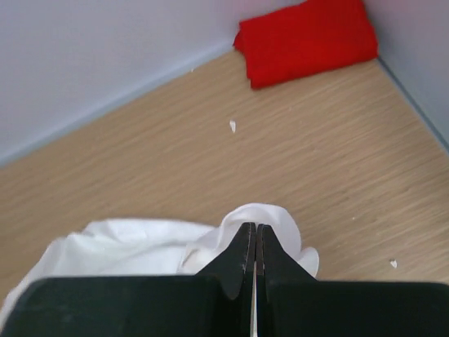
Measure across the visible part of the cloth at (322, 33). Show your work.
Physical span ≈ 24.8 cm
Edge pixels: (244, 54), (369, 22)
Span in the image = √((369 − 244)² + (54 − 22)²) = 129 px
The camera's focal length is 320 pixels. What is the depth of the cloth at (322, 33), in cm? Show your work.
Distance from the camera = focal length × physical span / span in the image = 320 × 24.8 / 129 = 61.5 cm
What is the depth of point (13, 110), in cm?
66.2
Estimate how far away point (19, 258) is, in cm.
64.0
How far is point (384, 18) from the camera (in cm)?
57.9
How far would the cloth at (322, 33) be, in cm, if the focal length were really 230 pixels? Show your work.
Distance from the camera = focal length × physical span / span in the image = 230 × 24.8 / 129 = 44.2 cm
